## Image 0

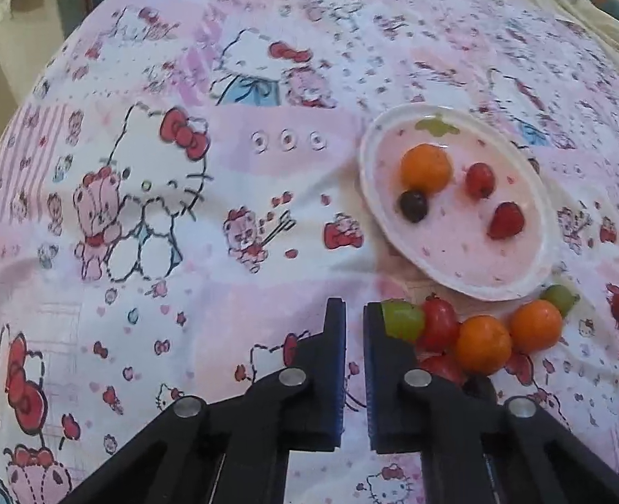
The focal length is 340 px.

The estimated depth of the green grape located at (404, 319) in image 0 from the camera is 19.3 cm.
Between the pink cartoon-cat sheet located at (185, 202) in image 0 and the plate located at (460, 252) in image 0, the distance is 21.3 cm.
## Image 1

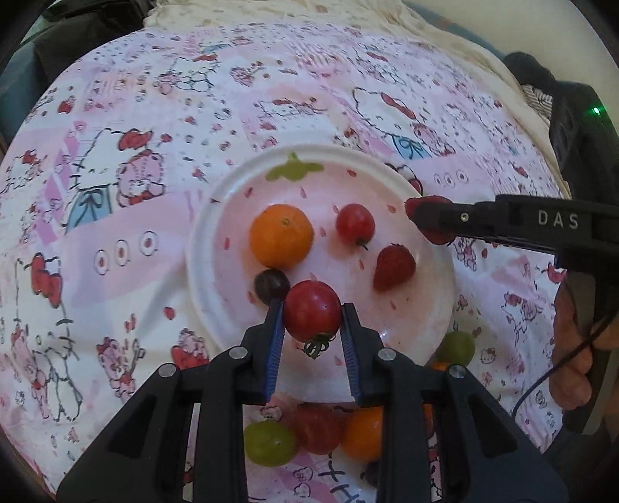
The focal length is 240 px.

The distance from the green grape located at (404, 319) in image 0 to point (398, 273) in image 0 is 4.6 cm.
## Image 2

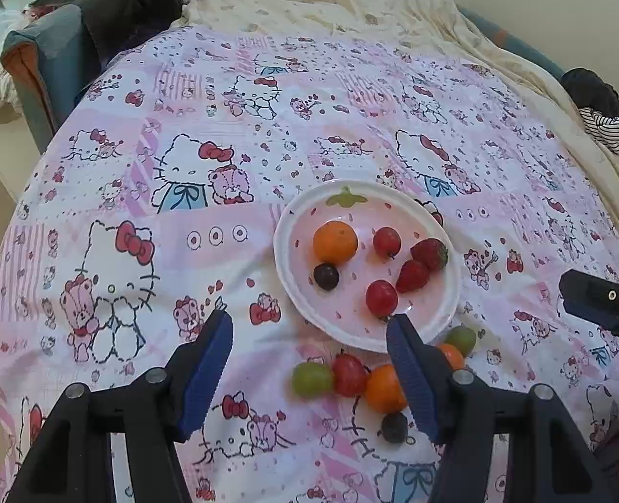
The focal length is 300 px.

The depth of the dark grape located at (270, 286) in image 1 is 14.8 cm.
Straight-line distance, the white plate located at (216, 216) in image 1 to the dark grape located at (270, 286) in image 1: 5.9 cm.
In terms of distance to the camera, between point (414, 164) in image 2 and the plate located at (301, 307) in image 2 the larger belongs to point (414, 164) in image 2.
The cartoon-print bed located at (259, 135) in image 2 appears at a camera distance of 36.7 cm.
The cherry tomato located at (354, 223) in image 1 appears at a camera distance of 16.9 cm.
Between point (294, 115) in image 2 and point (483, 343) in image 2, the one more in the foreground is point (483, 343) in image 2.
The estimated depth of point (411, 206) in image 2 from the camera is 33.6 cm.
